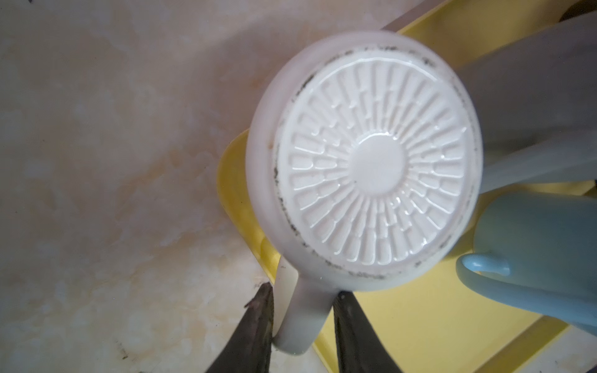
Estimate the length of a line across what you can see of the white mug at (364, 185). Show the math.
True size ≈ 8.8 cm
Edges: (252, 205), (481, 166)
Apparent size = √((481 - 252)² + (205 - 166)²) = 232 px
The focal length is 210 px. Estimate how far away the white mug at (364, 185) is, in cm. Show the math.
Depth = focal length × true size / apparent size = 210 × 8.8 / 232 = 8.0 cm
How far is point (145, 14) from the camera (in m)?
0.14
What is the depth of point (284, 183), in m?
0.07
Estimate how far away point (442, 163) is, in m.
0.08
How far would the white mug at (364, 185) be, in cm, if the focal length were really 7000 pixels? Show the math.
Depth = focal length × true size / apparent size = 7000 × 8.8 / 232 = 265.5 cm
